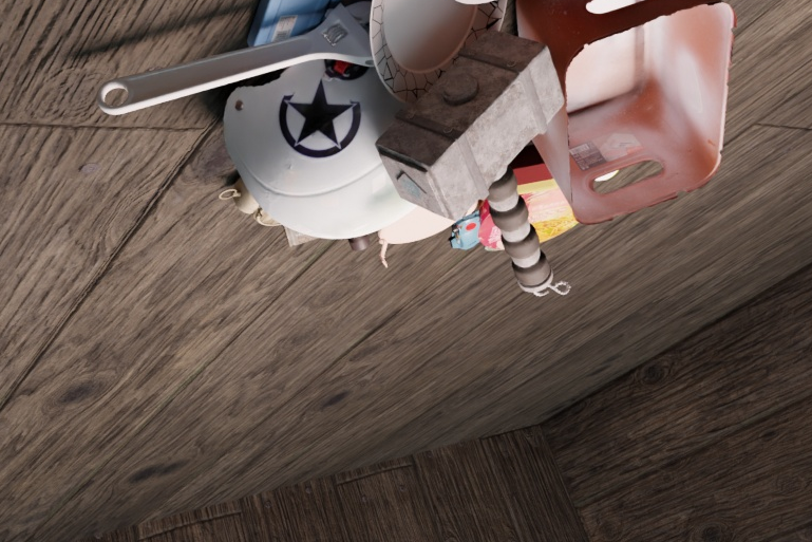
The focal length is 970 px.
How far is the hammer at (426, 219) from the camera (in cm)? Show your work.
Opposite edges: (352, 247), (537, 153)
Actual span parallel to the image plane ≈ 26.8 cm
Apparent span = √((537 - 352)² + (247 - 153)²) = 208 px
Distance = focal length × actual span / apparent span = 970 × 26.8 / 208 = 125.0 cm
